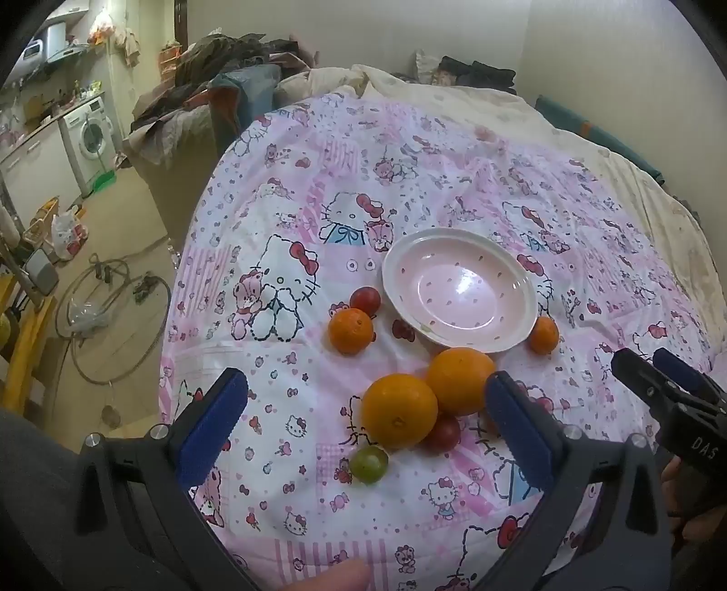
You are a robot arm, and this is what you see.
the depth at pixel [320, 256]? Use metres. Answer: approx. 0.34 m
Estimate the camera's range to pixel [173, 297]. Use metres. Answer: approx. 0.30 m
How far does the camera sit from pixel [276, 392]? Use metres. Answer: approx. 0.22 m
